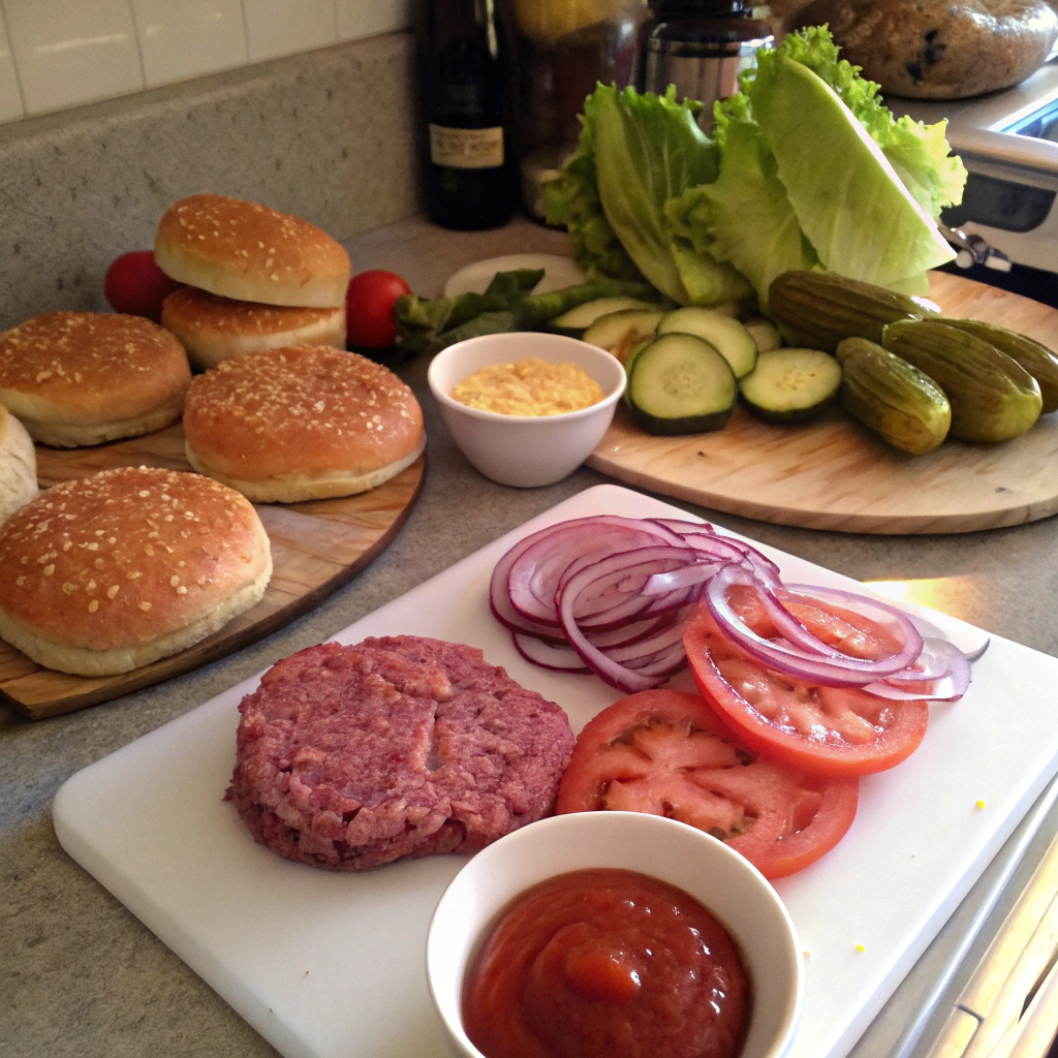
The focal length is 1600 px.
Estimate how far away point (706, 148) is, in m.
0.856
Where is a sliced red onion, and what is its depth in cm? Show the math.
Position in the image: (802, 657)
Edges: (710, 610), (900, 670)
Apparent size = √((900 - 710)² + (670 - 610)²) = 199 px
Real size ≈ 6.8 cm
Depth = focal length · real size / apparent size = 1600 · 6.8 / 199 = 54.7 cm
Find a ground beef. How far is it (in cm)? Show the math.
Position in the image: (393, 753)
Edges: (237, 763), (570, 741)
Apparent size = √((570 - 237)² + (763 - 741)²) = 334 px
Real size ≈ 10.7 cm
Depth = focal length · real size / apparent size = 1600 · 10.7 / 334 = 51.3 cm
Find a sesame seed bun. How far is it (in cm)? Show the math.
Position in the image: (301, 425)
Edges: (184, 423), (422, 425)
Apparent size = √((422 - 184)² + (425 - 423)²) = 238 px
Real size ≈ 10.1 cm
Depth = focal length · real size / apparent size = 1600 · 10.1 / 238 = 67.9 cm
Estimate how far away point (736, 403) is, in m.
0.769
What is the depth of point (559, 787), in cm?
52.0
